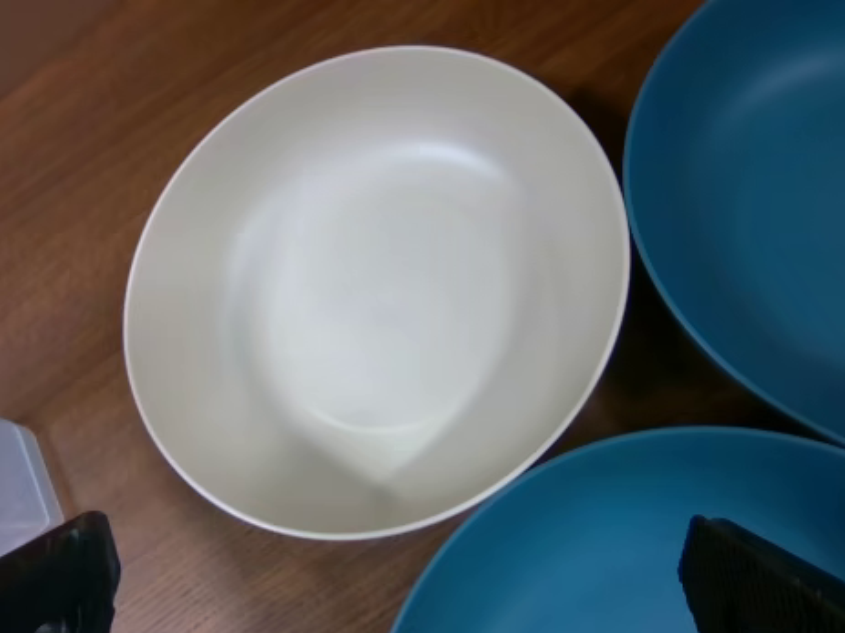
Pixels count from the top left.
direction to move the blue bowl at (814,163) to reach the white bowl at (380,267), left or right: left
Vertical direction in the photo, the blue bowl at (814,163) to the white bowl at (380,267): down.
